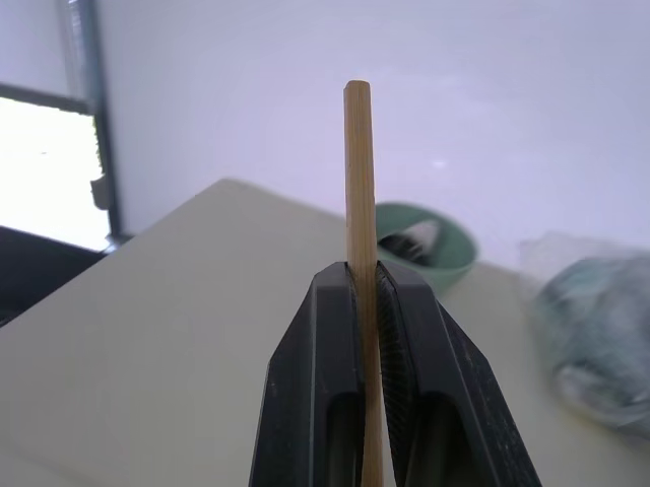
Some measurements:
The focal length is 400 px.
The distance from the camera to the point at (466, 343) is 6.7 centimetres.
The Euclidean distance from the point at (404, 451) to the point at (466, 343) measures 2.0 centimetres.
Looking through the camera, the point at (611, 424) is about 33.3 centimetres away.
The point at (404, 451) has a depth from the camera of 6.5 centimetres.
